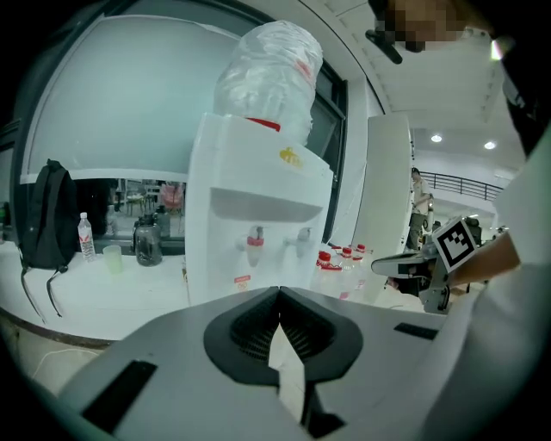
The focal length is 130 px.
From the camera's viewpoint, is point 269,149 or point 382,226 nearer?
point 269,149

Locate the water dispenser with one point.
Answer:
(258, 232)

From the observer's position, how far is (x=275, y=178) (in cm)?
19.4

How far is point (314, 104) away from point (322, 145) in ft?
1.46

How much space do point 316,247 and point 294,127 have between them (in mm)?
288

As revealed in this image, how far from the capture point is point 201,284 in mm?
162

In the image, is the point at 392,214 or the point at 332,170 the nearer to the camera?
the point at 392,214

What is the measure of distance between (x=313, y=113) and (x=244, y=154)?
1.42 metres

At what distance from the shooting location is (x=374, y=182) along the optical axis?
1.04 m

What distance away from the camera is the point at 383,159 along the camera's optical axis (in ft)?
3.12

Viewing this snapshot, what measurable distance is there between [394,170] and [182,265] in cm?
165.1

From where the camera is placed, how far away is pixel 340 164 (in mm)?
1280

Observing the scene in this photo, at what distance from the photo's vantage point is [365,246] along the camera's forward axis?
109.6 centimetres

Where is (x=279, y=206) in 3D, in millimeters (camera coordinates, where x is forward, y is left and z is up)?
(221, -4, 27)

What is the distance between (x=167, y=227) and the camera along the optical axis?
69.4 centimetres

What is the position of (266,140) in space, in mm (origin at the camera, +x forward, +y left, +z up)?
(170, 15, 117)

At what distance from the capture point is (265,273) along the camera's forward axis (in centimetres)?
26.8

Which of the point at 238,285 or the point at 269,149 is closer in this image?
the point at 269,149

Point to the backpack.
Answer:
(47, 214)
